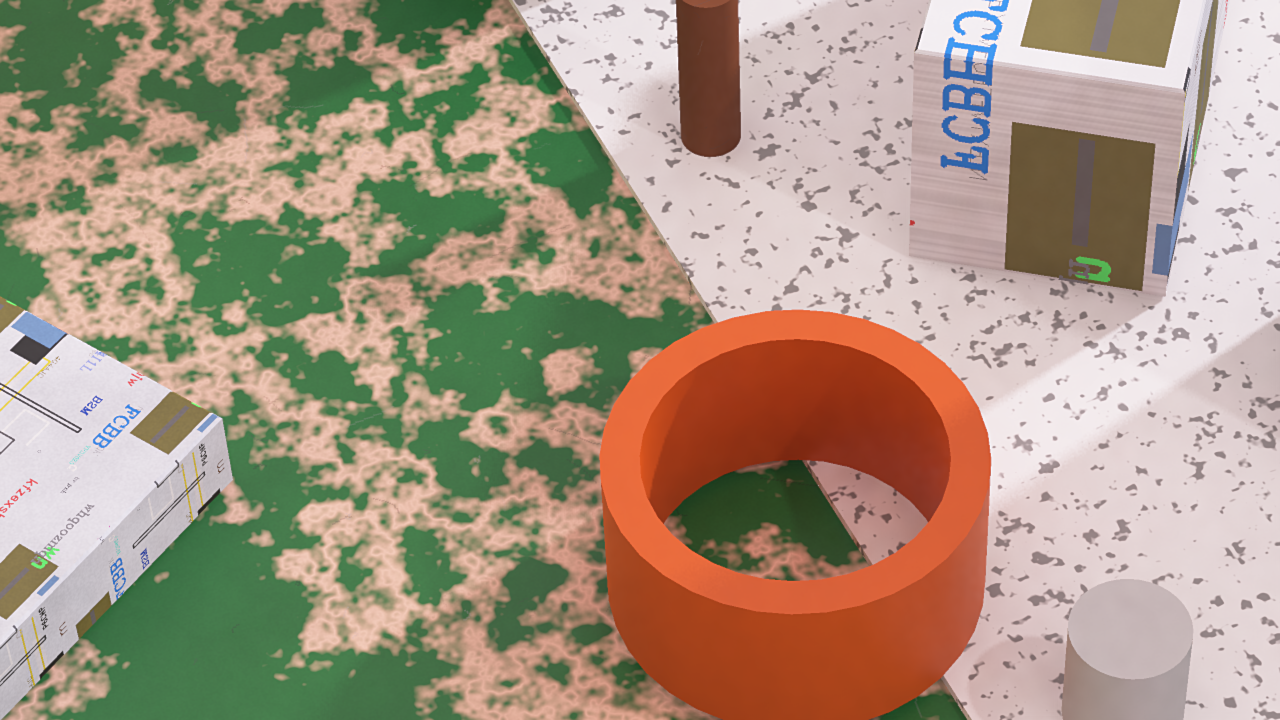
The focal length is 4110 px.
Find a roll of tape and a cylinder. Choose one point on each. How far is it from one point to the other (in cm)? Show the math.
Roll of tape: pixel (782, 415), depth: about 105.0 cm
Cylinder: pixel (1127, 654), depth: about 97.9 cm
Difference in the image plane: about 9.7 cm
Depth difference = 105.0 - 97.9 = 7.1 cm
Straight-line distance = sqrt(difference in the image plane^2 + depth difference^2) = sqrt(9.7^2 + 7.1^2) = 12.0 cm
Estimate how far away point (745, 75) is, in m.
1.155
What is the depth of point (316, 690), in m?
1.025
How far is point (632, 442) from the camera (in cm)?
100.8
